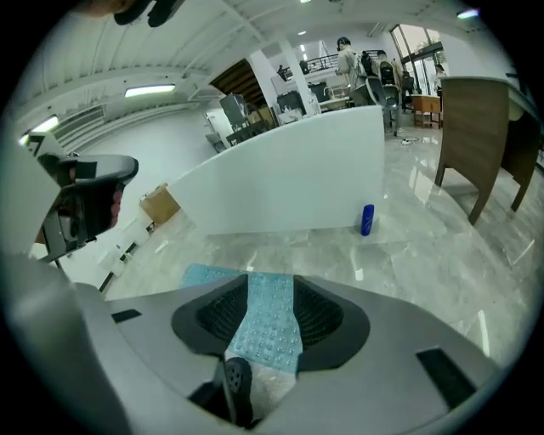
So is the mat near x=270, y=319 further from the camera than 20 cm, would you say? True or false?

true

In terms of distance to the camera, which is greater: point x=195, y=177 or the blue bottle near x=366, y=219?

point x=195, y=177

Roughly how far is the white bathtub near x=288, y=183 from point x=291, y=100 in the actual scene?

316.9 cm

Report the depth value at the white bathtub near x=288, y=183.

58.0 cm

Identify the one closer to the camera: point x=223, y=142 or point x=255, y=260.

point x=255, y=260

For point x=291, y=100 and point x=257, y=293, which is farther from the camera?

point x=291, y=100

